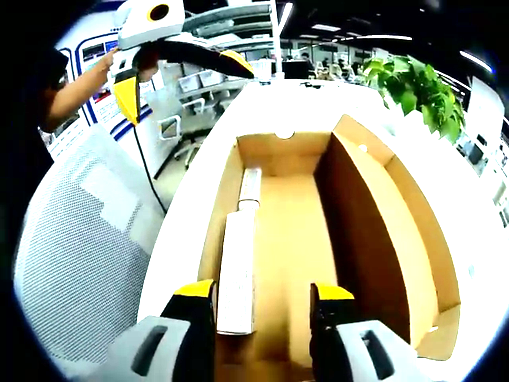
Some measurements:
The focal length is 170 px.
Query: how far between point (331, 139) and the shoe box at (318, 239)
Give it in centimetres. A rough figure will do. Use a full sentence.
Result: Point (331, 139) and the shoe box at (318, 239) are 15 centimeters apart.
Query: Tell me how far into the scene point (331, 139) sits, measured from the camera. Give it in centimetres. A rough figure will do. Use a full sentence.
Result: Point (331, 139) appears at a camera distance of 23 centimeters.
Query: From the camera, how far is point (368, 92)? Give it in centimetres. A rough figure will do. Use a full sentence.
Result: The camera sees point (368, 92) at a depth of 92 centimeters.
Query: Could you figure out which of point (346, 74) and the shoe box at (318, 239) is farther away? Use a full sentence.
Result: Of point (346, 74) and the shoe box at (318, 239), the more remote from the camera is point (346, 74).
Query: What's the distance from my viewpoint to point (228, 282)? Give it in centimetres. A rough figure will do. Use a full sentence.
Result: From the viewpoint of this photo, point (228, 282) is 13 centimeters away.
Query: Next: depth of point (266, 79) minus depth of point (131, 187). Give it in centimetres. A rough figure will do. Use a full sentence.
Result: From the viewpoint, point (266, 79) is farther than point (131, 187) by approximately 45 centimeters.
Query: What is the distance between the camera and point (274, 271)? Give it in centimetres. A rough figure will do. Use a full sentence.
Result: From where the picture was taken, point (274, 271) is about 19 centimeters away.
